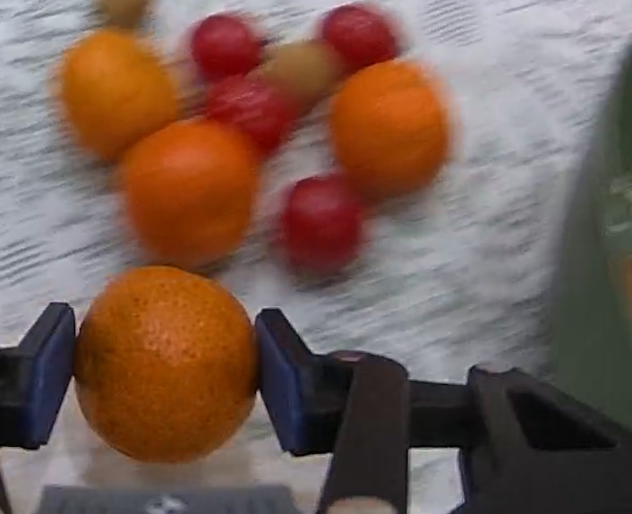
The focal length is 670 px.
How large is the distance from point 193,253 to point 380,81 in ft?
0.278

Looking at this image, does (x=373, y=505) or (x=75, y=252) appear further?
(x=75, y=252)

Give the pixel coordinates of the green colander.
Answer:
(625,135)

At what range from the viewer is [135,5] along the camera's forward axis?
23.8 cm

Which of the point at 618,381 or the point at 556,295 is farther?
the point at 556,295

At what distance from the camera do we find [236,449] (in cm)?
19.2

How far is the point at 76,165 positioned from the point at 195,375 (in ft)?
0.401

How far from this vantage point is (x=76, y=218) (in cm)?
21.2

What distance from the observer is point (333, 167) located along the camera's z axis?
240 millimetres

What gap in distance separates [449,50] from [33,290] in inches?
7.78

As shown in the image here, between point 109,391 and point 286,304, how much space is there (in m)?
0.093

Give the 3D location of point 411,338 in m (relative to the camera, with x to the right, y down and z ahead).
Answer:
(0.032, 0.027, 0.219)

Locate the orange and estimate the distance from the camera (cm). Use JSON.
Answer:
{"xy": [166, 361], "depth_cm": 12.8}

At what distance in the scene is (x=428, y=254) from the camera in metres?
0.234

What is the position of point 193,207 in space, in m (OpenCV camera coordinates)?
(-0.034, -0.014, 0.184)

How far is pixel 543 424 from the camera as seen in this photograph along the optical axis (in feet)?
0.281

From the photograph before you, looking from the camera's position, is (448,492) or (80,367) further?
(448,492)

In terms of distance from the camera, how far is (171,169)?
18.3cm

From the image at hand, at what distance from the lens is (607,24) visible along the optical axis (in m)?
0.319
